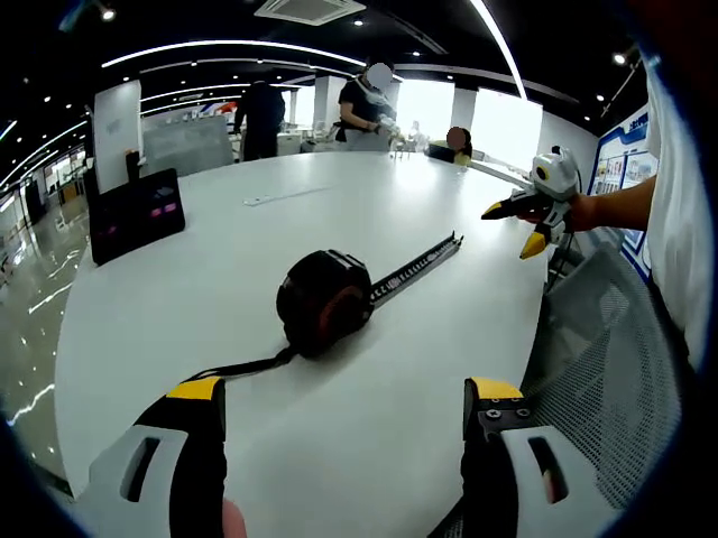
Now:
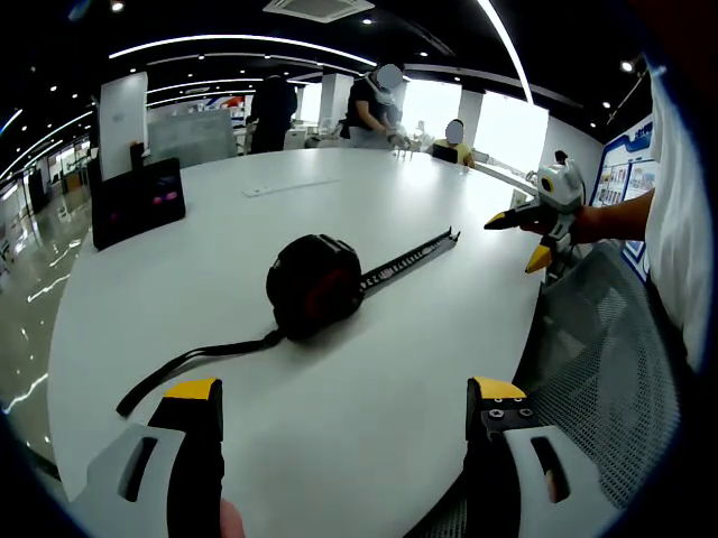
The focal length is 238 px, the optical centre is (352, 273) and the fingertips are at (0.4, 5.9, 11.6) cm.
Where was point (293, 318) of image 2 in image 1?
[305, 336]
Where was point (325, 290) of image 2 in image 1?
[337, 307]
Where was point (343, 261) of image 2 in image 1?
[355, 277]
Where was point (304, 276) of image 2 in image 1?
[316, 294]
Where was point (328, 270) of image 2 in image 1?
[340, 287]
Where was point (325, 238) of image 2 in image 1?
[335, 253]
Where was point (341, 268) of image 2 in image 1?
[353, 284]
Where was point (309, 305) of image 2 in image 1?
[321, 322]
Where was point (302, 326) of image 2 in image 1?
[314, 343]
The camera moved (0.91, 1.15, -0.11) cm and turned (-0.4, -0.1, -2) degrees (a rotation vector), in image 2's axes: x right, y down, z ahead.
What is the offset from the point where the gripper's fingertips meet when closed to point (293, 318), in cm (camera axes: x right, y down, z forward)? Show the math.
In image 1: (305, 336)
Lens distortion: small
Corrected for the turn = (305, 336) rotated by (0.4, 0.1, 2) degrees = (303, 333)
Parallax in y = 333 - 318 = 15 px
Pixels from centre = 333 - 273 = 60 px
Depth = (focal length · move down - pixels from centre · move ahead) / parallax = (238 · 1.15 - 60 · (-0.11)) / 15 = (273.7 - (-6.6)) / 15 = 280.3 / 15 = 18.7 cm
Right of the camera ≈ -4.8 cm
Down from the camera ≈ 3.7 cm
From the fingertips = (right, down, depth) - fingertips = (-4.8, 3.7, 18.7) - (0.4, 5.9, 11.6) = (-5.2, -2.2, 7.1) cm
Would the fingertips close on that exact spot? no
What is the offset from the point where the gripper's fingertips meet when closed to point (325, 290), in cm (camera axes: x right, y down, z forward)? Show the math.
In image 1: (337, 307)
Lens distortion: small
Corrected for the turn = (337, 307) rotated by (0.4, 0.1, 2) degrees = (336, 305)
Parallax in y = 305 - 290 = 15 px
Pixels from centre = 305 - 273 = 32 px
Depth = (focal length · move down - pixels from centre · move ahead) / parallax = (238 · 1.15 - 32 · (-0.11)) / 15 = (273.7 - (-3.52)) / 15 = 277.22 / 15 = 18.5 cm
Right of the camera = (x - centre x) · depth / focal length = (325 - 352) · 18.5 / 238 = -2.1 cm
Down from the camera = (y - centre y) · depth / focal length = (290 - 273) · 18.5 / 238 = 1.3 cm
From the fingertips = (right, down, depth) - fingertips = (-2.1, 1.3, 18.5) - (0.4, 5.9, 11.6) = (-2.5, -4.6, 6.9) cm
Would the fingertips close on that exact spot? no
